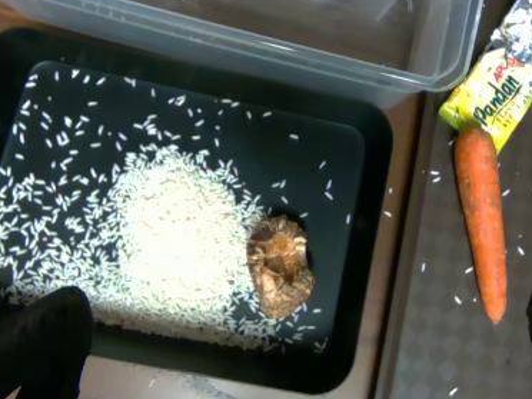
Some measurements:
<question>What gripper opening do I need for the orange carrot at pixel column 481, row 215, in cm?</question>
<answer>2.4 centimetres</answer>
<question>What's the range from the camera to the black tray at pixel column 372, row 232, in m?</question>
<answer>0.310 metres</answer>
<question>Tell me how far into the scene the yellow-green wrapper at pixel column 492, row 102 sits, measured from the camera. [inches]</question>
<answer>13.6 inches</answer>
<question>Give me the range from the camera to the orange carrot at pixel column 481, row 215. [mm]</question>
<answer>320 millimetres</answer>
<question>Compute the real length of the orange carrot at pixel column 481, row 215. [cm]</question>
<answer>13.5 centimetres</answer>
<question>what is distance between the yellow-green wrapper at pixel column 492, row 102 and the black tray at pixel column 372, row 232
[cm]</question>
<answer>13.5 centimetres</answer>
